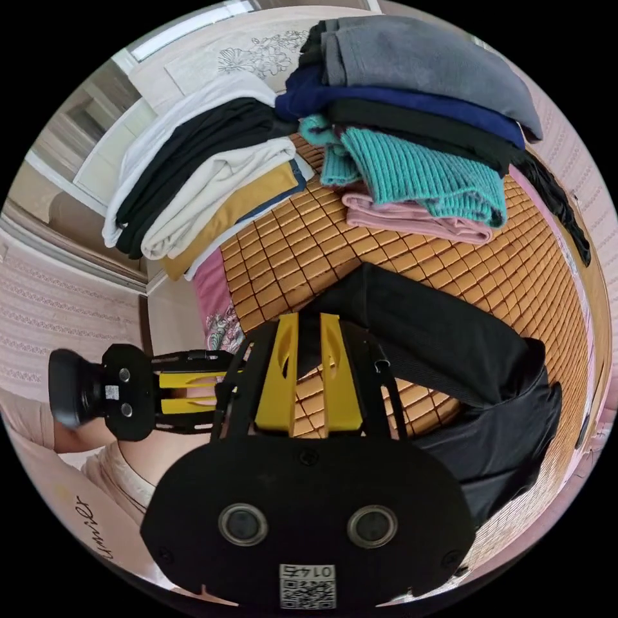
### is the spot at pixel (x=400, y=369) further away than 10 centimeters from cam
yes

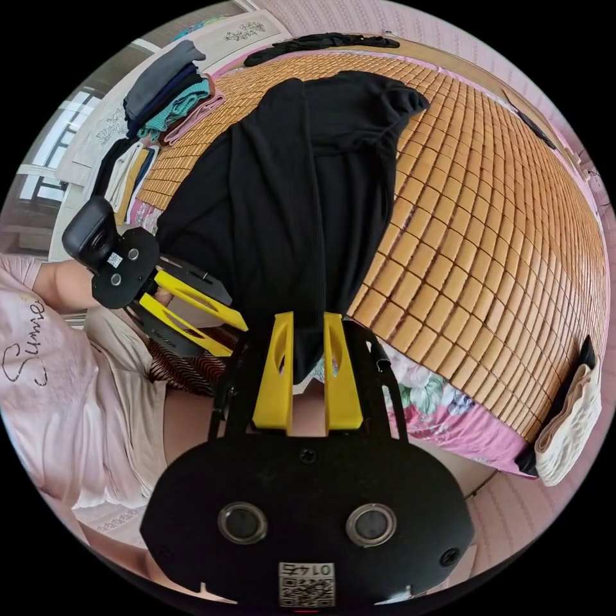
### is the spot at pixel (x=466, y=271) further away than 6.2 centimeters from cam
yes

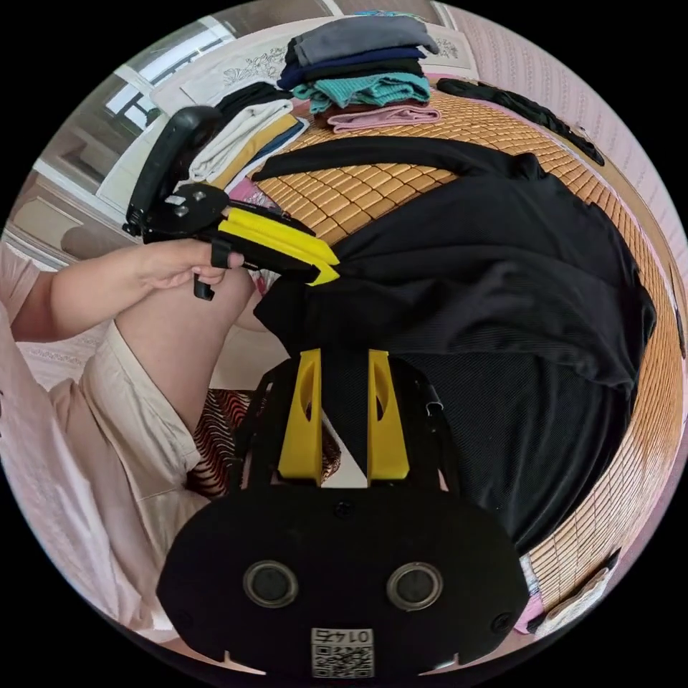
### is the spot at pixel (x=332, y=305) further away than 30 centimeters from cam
no

